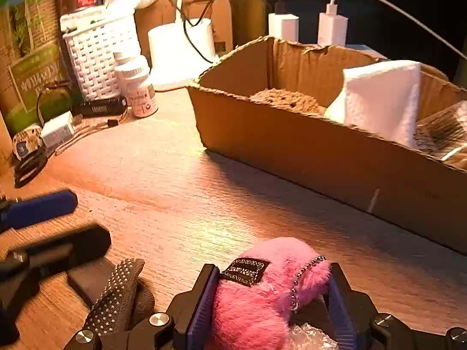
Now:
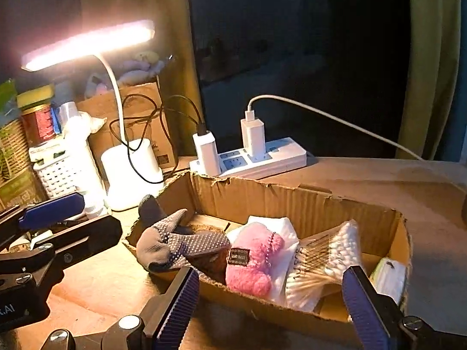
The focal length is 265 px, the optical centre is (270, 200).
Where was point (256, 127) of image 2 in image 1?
[340, 19]
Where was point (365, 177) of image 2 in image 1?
hidden
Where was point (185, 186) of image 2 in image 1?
[264, 55]
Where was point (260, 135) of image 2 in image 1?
[342, 31]
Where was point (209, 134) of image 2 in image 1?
[289, 15]
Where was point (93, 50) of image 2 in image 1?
out of view
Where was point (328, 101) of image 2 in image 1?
[386, 34]
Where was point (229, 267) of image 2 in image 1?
hidden
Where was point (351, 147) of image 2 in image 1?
hidden
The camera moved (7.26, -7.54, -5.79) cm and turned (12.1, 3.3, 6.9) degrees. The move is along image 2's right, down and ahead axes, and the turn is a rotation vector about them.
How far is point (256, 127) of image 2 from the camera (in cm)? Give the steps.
In image 1: (340, 19)
Lens distortion: too large to triangulate
Estimated depth ≈ 40.0 cm
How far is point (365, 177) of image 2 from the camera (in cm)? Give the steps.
In image 1: hidden, so can't triangulate
Estimated depth ≈ 41.0 cm
